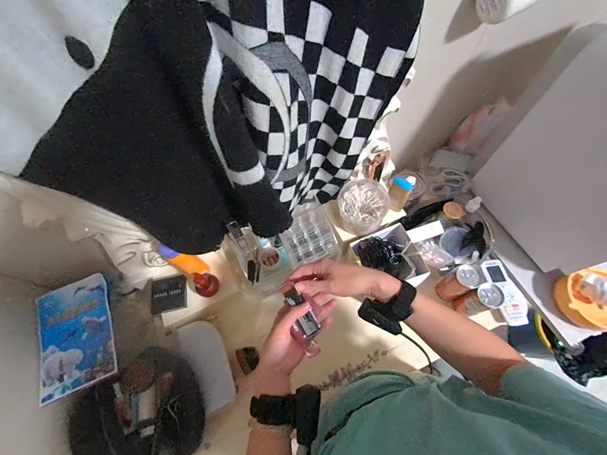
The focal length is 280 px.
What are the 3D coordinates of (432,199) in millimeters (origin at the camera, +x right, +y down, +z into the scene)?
(367, -80, 810)

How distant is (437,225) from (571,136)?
298 millimetres

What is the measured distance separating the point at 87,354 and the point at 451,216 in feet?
2.732

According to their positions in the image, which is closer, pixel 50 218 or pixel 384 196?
pixel 50 218

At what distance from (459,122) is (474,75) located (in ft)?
0.373

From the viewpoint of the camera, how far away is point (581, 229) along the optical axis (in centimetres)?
61.9

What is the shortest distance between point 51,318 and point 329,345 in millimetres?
577

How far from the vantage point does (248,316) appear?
71.2cm

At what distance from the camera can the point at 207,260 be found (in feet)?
2.224

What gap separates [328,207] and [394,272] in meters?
0.228

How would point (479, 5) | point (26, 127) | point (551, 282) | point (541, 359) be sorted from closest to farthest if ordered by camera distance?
1. point (26, 127)
2. point (479, 5)
3. point (551, 282)
4. point (541, 359)

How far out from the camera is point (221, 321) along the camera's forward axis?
0.693 metres

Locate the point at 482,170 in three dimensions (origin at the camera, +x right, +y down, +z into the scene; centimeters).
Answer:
(46.3, -14.7, 73.5)

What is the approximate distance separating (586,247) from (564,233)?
0.048m

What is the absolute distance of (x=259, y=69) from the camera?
27.6 centimetres

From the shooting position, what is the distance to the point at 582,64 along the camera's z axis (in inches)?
18.46

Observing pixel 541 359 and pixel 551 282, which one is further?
pixel 541 359

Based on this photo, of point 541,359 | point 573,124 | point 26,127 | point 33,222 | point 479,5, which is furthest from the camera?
point 541,359

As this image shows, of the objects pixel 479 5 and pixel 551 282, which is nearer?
pixel 479 5

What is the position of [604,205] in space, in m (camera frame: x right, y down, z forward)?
(0.601, -0.044, 0.569)

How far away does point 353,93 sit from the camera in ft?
1.305

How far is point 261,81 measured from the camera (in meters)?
0.288

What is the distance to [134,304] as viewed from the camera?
69.9 centimetres
